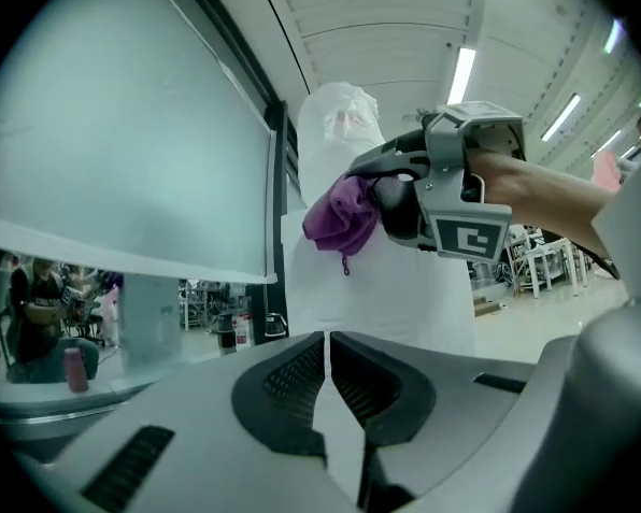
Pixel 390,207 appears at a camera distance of 16.6 cm.
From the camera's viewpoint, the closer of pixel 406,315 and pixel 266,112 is pixel 406,315.
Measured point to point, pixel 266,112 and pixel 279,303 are 175.4 cm apart.
